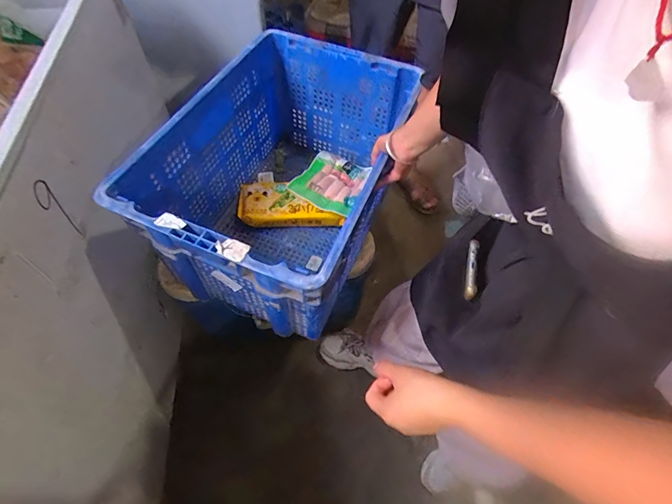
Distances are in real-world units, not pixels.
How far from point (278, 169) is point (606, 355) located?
88.1cm

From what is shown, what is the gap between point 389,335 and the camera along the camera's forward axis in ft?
2.78

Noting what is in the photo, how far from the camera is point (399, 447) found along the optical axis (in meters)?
1.02

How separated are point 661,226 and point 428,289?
0.49 meters

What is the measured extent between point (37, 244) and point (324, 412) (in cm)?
82.9

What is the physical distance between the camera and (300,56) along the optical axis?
89.1 cm

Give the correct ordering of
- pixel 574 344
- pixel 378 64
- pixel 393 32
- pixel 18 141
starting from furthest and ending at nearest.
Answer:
pixel 393 32, pixel 378 64, pixel 18 141, pixel 574 344

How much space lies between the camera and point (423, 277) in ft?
2.27

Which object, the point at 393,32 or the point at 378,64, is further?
the point at 393,32

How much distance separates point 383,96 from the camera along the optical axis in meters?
0.88

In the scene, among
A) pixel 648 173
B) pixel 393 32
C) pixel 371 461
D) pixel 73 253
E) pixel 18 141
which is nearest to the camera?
pixel 648 173

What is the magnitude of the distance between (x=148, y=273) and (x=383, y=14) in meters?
1.04

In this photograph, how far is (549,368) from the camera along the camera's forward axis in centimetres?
35.4

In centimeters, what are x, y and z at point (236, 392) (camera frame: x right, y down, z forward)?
(-29.2, 40.9, 109.9)

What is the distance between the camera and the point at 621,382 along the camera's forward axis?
1.037 feet

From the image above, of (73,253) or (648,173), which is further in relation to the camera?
(73,253)

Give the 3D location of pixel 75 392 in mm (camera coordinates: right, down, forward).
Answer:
(-423, 228, 612)

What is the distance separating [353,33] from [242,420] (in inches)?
51.23

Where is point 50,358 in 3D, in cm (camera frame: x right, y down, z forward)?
(-42.3, 15.7, 55.8)

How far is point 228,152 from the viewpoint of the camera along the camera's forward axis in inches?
34.88

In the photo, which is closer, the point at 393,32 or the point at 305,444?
the point at 305,444

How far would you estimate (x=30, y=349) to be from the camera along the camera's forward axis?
1.689ft

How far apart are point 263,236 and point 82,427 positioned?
51.3cm
